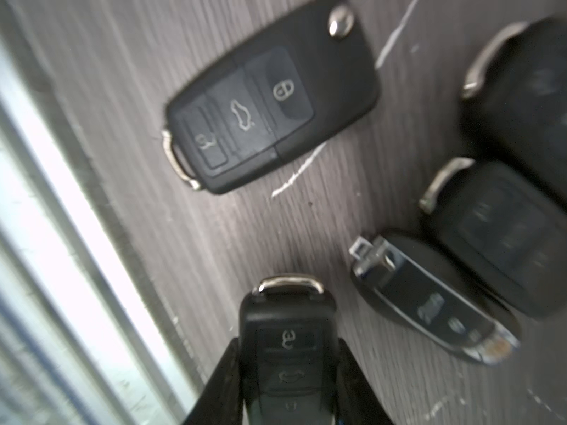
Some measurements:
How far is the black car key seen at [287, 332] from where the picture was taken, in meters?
That's 0.075 m.
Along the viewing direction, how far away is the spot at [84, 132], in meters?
Depth: 0.092 m.
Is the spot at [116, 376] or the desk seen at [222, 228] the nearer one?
That's the desk seen at [222, 228].
